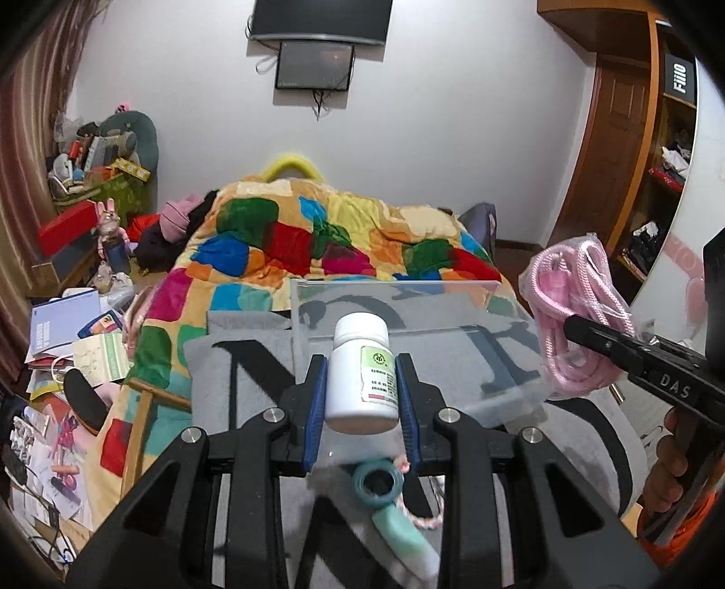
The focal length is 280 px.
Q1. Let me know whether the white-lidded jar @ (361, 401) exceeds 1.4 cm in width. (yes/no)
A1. yes

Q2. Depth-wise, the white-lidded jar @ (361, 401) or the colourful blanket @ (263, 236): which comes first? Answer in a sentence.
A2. I'd say the white-lidded jar.

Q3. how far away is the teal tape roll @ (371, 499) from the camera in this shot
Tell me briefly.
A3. Roughly 16.1 cm from the viewpoint.

